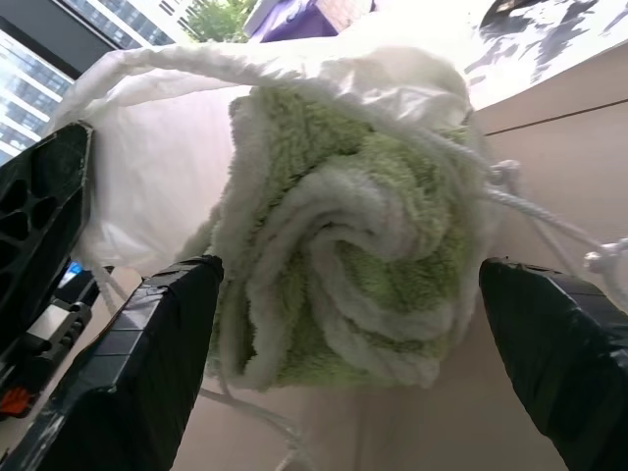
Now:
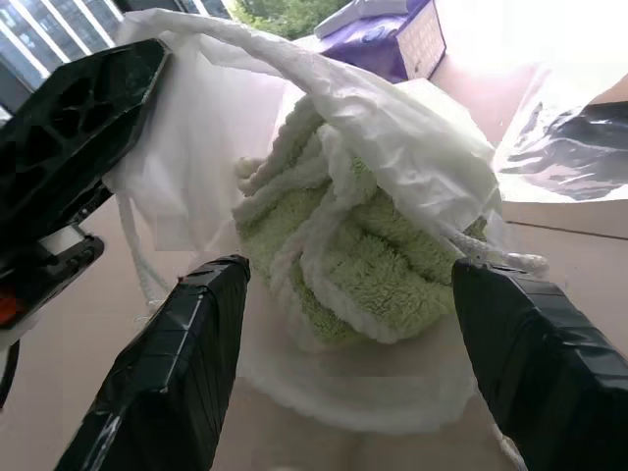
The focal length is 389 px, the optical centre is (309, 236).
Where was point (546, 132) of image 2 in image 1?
[482, 36]
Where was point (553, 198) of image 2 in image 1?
[510, 96]
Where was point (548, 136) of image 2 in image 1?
[485, 39]
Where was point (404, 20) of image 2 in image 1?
out of view
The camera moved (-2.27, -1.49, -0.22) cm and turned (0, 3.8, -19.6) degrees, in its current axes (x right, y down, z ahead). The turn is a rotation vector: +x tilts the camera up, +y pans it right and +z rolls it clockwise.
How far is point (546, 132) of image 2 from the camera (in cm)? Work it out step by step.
Match in image 1: (482, 36)
Lens distortion: small
Corrected for the turn = (482, 36) rotated by (0, -3.8, 19.6) degrees = (507, 105)
Disparity in x = 507 - 546 = -39 px
Pixels from centre = 507 - 309 = 198 px
Depth = (focal length × move right - pixels from centre × move ahead) / disparity = (389 × (-2.27) - 198 × (-0.22)) / (-39) = (-883.03 - (-43.56)) / (-39) = -839.47 / (-39) = 21.5 cm
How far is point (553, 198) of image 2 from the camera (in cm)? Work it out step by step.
Match in image 1: (510, 96)
Lens distortion: small
Corrected for the turn = (510, 96) rotated by (0, -3.8, 19.6) degrees = (512, 169)
Disparity in x = 512 - 553 = -41 px
Pixels from centre = 512 - 309 = 203 px
Depth = (focal length × move right - pixels from centre × move ahead) / disparity = (389 × (-2.27) - 203 × (-0.22)) / (-41) = (-883.03 - (-44.66)) / (-41) = -838.37 / (-41) = 20.4 cm
